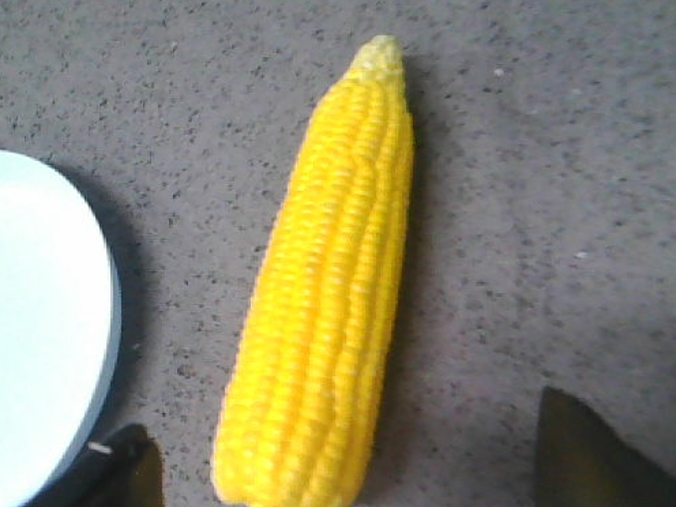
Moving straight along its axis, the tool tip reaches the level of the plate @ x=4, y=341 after 17.0 centimeters.
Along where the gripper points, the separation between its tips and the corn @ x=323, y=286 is 10.3 centimeters.
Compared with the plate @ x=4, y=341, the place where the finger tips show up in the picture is lower.
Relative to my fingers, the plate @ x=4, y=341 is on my left.
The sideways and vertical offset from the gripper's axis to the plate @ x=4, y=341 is 15.1 centimeters to the left and 5.7 centimeters down.
